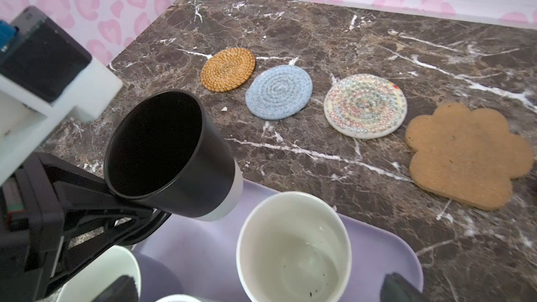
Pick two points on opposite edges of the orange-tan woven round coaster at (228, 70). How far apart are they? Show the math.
Physical size ≈ 10.5 cm
Opposite edges: (204, 86), (251, 53)
Size in pixels = sqrt((251 - 204)^2 + (86 - 53)^2) = 57 px
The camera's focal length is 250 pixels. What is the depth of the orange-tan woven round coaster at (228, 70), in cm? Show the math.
Distance from the camera = focal length * physical size / size in pixels = 250 * 10.5 / 57 = 46.1 cm
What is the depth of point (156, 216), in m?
0.223
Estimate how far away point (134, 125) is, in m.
0.217
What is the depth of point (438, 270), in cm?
23.9
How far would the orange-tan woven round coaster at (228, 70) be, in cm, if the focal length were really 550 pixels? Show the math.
Distance from the camera = focal length * physical size / size in pixels = 550 * 10.5 / 57 = 101.3 cm
